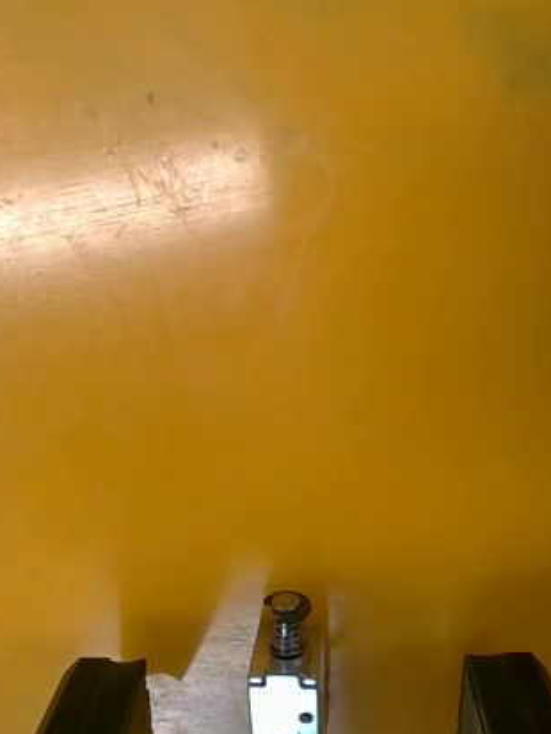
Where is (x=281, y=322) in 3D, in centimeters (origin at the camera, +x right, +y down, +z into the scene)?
(0.1, -0.6, 9.4)

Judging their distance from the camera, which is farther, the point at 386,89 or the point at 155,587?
the point at 155,587

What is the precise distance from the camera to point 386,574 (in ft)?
0.337

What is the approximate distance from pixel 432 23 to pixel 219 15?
26 millimetres

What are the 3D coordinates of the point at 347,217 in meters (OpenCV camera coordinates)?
(0.009, -0.019, 0.090)

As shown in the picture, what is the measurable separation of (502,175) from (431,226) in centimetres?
1.1

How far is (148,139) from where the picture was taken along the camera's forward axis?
0.294 feet

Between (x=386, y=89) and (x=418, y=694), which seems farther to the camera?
(x=418, y=694)

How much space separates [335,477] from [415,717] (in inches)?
1.67

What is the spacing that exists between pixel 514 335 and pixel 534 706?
47mm

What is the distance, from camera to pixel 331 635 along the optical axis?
10.6 cm

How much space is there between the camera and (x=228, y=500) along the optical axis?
0.102 m

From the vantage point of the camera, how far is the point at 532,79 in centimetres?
8.3

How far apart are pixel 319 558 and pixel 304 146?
58mm

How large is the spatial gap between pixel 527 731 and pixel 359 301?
5.7 centimetres

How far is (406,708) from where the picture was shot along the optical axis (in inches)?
4.27

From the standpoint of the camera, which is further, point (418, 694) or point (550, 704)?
point (418, 694)

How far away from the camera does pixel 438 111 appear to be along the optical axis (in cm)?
8.5

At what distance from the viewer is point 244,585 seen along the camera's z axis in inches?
4.16

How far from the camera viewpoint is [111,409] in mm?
100

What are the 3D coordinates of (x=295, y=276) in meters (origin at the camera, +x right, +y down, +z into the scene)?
(0.003, -0.012, 0.092)
